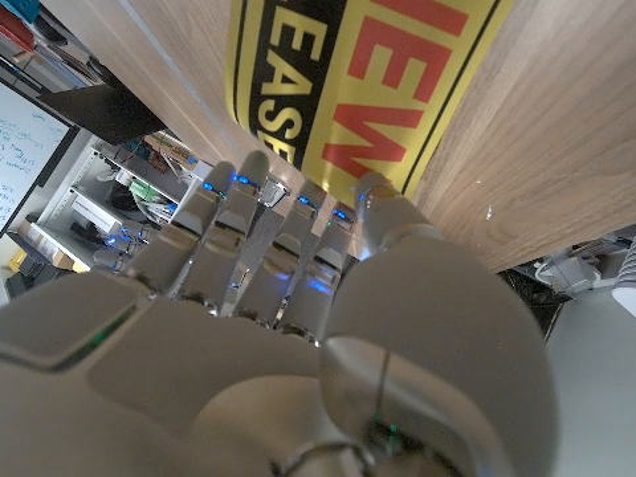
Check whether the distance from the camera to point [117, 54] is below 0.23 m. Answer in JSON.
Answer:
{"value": false}
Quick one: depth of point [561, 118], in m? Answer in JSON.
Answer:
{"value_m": 0.164}
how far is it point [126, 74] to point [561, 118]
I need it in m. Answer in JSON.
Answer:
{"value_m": 0.623}
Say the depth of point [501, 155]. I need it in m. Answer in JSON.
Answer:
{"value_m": 0.210}
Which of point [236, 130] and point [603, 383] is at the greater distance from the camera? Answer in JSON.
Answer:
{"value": "point [603, 383]"}
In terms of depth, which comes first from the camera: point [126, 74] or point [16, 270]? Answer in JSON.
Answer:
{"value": "point [126, 74]"}
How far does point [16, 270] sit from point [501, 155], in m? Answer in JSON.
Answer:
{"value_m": 2.925}
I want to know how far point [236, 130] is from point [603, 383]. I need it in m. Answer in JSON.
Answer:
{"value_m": 1.701}
